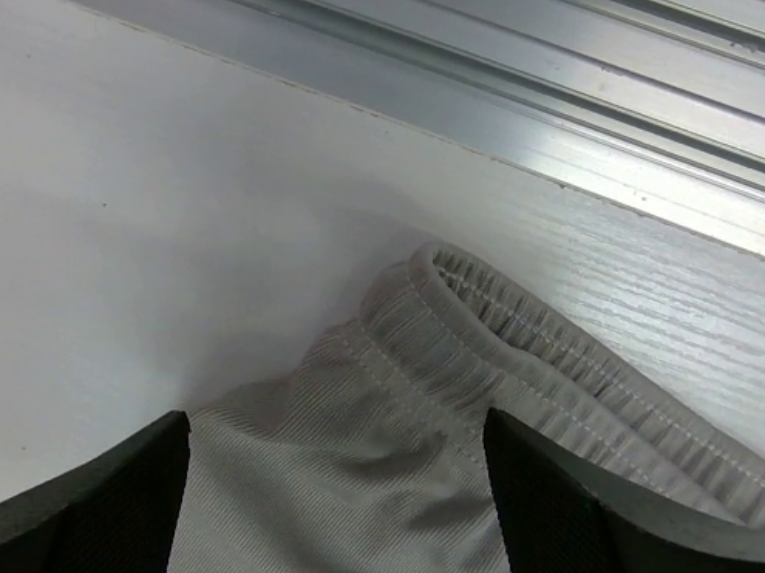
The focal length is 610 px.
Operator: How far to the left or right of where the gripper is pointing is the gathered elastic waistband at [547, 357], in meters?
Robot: right: 0.056
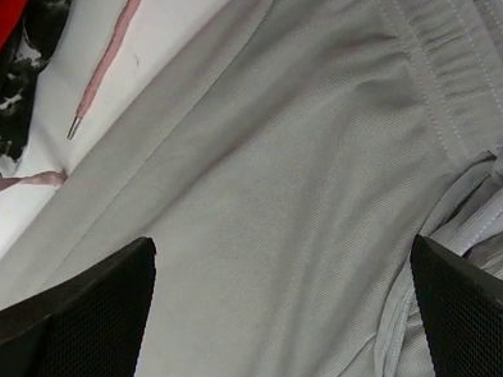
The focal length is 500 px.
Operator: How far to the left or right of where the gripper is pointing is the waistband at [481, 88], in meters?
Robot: right: 0.081
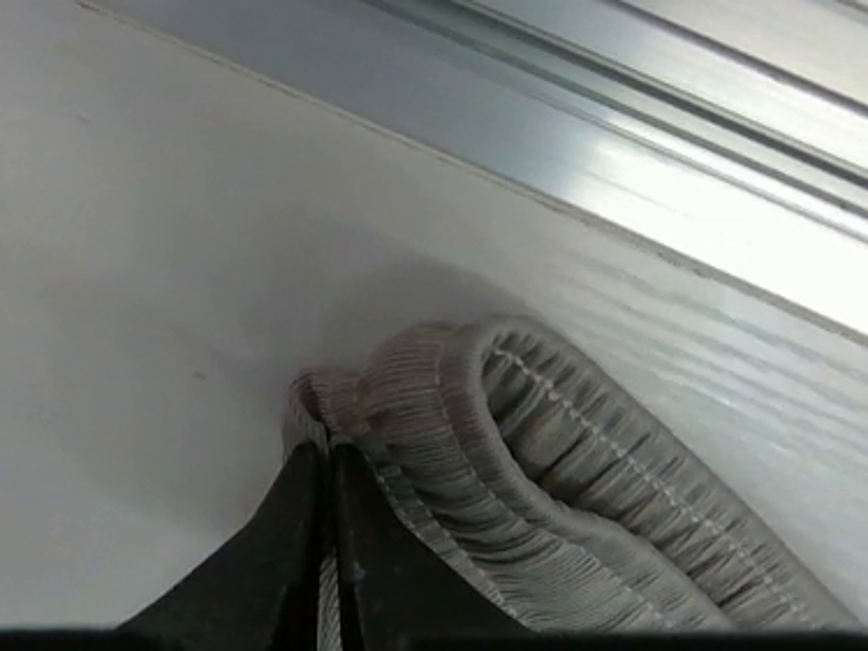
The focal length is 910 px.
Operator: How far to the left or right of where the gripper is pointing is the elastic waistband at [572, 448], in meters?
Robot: right: 0.037
